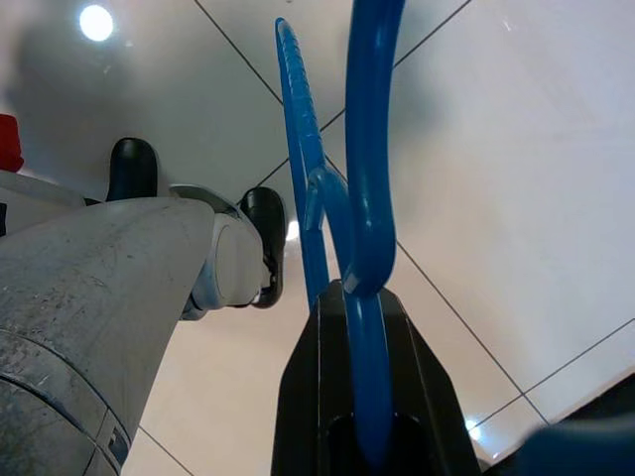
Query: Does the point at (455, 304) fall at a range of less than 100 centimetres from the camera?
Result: Yes.
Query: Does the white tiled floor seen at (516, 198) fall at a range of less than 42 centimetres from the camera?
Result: No.
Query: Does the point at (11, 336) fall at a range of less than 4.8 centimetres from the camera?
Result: No.
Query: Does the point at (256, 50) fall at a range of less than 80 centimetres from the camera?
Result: Yes.
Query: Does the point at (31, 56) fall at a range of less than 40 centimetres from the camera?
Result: No.
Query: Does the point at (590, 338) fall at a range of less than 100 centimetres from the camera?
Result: Yes.
